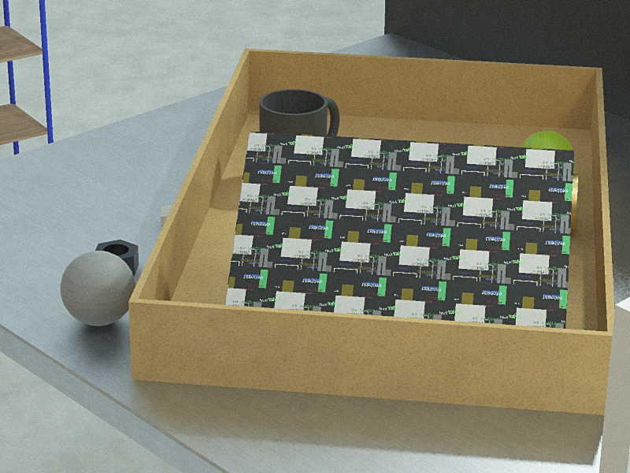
[INFO] estimated 3D distance, the box at pixel (404,229) to the ball at pixel (97,288): 27 cm
[INFO] true length of the box at pixel (404,229): 29 cm
[INFO] estimated depth of the ball at pixel (97,288): 154 cm
